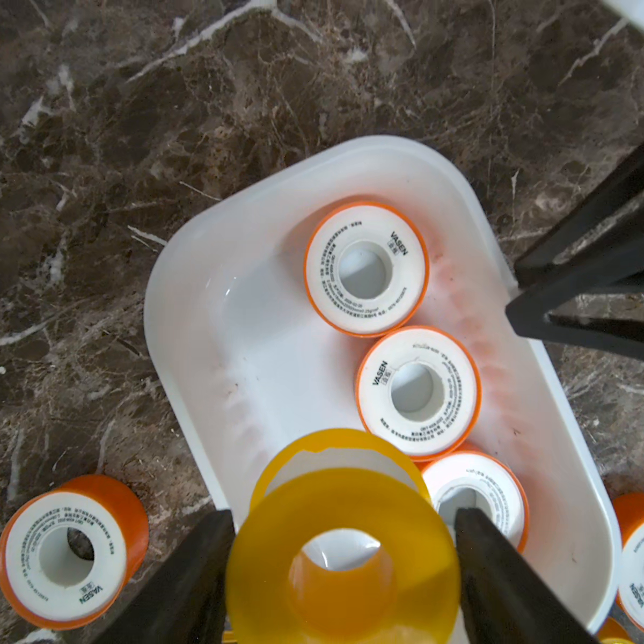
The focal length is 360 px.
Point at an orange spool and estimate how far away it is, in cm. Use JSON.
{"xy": [61, 588], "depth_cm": 20.1}
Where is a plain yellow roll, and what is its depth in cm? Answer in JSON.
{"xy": [394, 600], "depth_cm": 9.0}
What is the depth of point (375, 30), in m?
0.23
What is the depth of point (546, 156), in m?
0.23
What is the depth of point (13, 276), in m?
0.22
